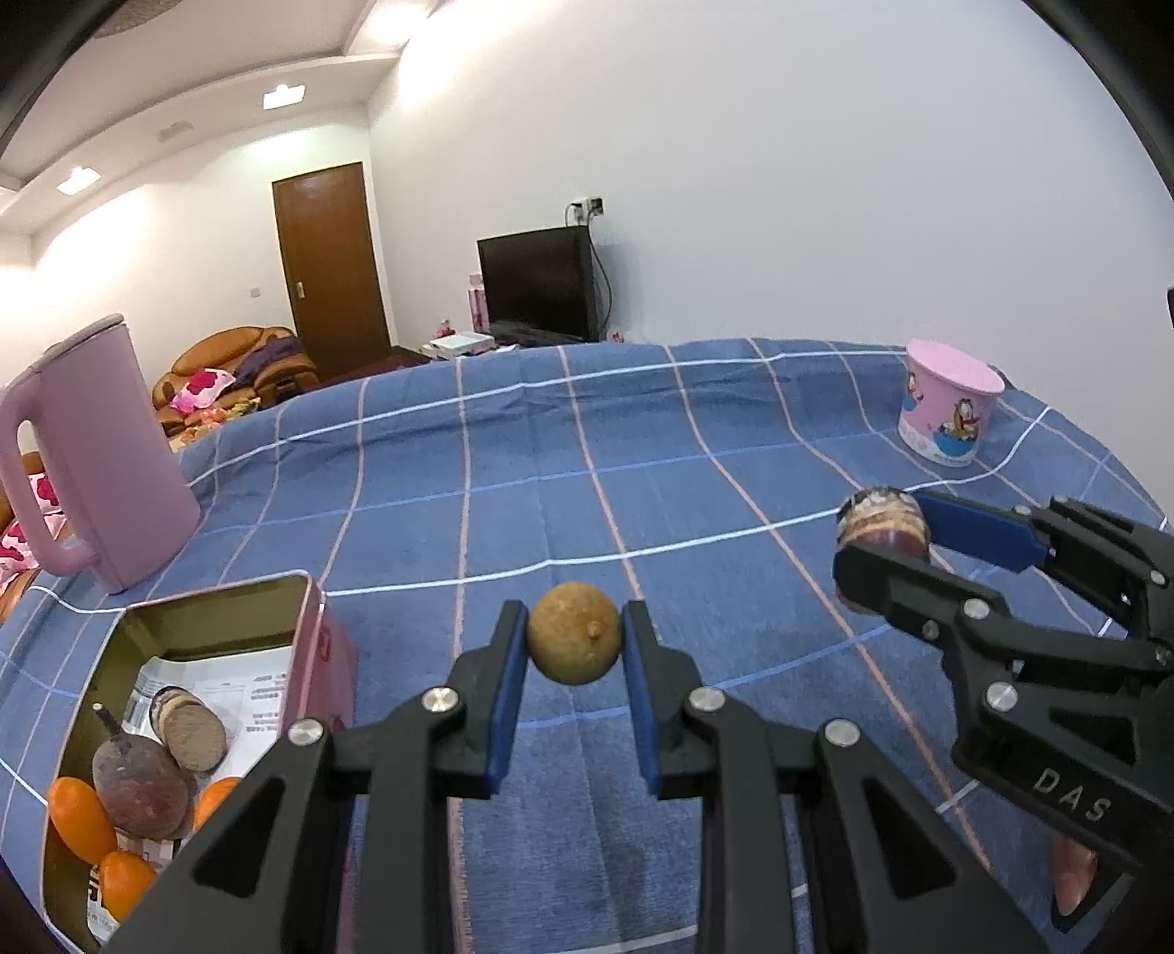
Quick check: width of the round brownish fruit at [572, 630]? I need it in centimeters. It measures about 2.3 centimeters.
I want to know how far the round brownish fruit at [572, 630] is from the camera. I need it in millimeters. 104 millimeters.
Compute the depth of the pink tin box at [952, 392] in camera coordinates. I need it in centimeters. It's 25.6 centimeters away.
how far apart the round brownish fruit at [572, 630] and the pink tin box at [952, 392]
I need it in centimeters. Approximately 35.9 centimeters.
